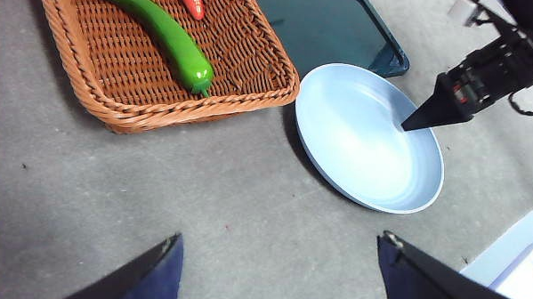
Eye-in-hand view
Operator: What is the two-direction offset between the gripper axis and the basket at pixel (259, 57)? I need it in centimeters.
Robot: 2.3 to the left, then 3.1 up
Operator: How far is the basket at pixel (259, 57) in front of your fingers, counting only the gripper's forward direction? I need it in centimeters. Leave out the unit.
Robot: 29.9
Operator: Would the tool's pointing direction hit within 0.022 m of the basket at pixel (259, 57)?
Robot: no
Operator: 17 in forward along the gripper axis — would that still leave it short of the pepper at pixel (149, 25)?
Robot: no
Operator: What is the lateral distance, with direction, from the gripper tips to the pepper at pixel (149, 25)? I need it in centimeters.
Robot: 12.4 to the left
